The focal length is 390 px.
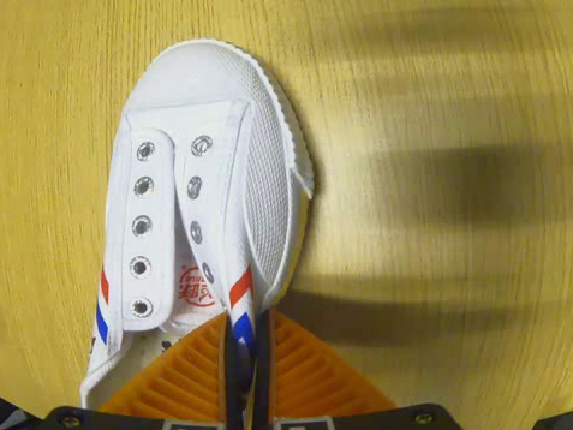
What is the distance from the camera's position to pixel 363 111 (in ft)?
0.58

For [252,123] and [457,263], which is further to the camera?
[457,263]

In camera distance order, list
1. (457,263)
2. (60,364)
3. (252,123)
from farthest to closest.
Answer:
1. (60,364)
2. (457,263)
3. (252,123)

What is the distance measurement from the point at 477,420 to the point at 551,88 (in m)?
0.20

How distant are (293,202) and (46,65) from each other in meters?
0.23

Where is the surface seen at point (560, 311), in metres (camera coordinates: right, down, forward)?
(0.139, 0.062, 0.160)

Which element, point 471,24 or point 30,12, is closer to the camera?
point 471,24

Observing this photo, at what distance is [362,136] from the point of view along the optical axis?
17.7 cm

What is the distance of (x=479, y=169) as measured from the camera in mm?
165

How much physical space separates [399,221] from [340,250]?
32 millimetres

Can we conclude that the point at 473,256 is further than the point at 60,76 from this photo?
No

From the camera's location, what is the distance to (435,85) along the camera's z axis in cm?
16.5

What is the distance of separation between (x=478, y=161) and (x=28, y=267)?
30.4 centimetres

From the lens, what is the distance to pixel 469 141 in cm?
16.4

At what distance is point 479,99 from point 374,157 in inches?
2.37

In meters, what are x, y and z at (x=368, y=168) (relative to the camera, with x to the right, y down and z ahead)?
(0.038, -0.024, 0.179)

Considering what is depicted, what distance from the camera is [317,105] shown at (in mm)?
181

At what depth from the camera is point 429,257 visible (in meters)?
0.17

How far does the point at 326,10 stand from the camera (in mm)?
173

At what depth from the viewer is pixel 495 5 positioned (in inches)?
5.89

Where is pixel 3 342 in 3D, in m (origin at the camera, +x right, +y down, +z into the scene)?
(-0.253, 0.148, 0.279)

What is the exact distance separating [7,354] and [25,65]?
0.30m

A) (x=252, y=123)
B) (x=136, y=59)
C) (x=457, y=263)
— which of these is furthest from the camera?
(x=136, y=59)
